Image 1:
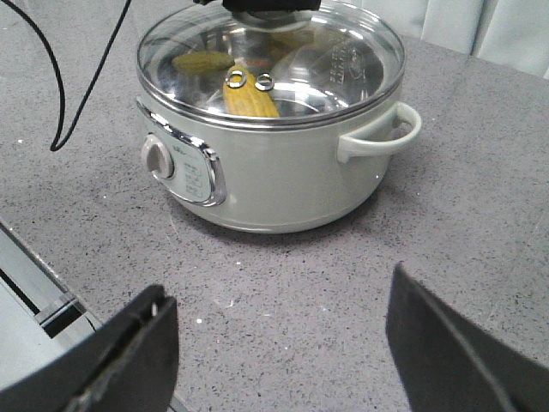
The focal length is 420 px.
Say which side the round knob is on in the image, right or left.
Left.
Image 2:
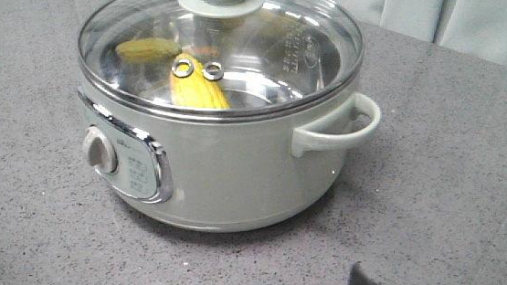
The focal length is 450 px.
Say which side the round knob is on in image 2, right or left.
Left.
